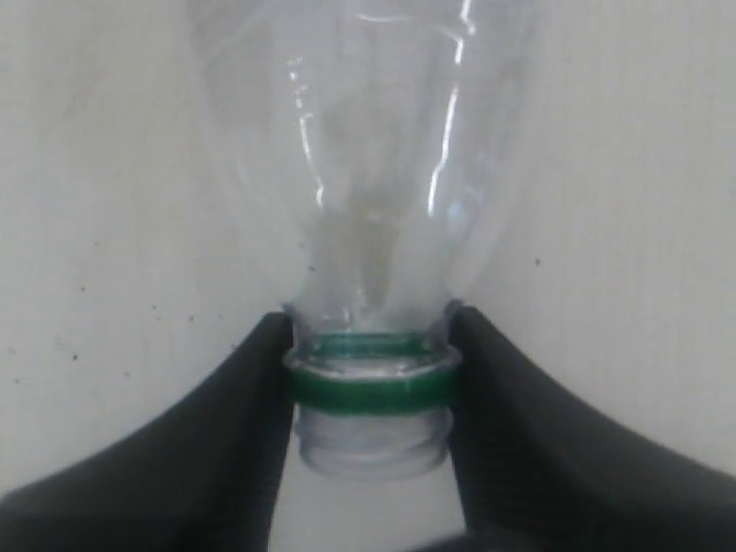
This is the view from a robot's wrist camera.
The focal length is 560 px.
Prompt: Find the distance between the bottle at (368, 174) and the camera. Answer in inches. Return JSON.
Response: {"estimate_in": 5.0}

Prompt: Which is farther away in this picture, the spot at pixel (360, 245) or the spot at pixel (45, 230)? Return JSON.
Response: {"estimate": "spot at pixel (45, 230)"}

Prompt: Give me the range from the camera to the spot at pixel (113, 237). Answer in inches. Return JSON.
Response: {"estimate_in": 5.7}

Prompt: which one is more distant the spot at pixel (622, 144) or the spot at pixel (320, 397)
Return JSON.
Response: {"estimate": "spot at pixel (622, 144)"}

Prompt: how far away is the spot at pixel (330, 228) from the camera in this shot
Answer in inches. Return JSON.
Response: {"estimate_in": 5.1}

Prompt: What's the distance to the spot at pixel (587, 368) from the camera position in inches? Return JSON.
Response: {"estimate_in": 5.1}

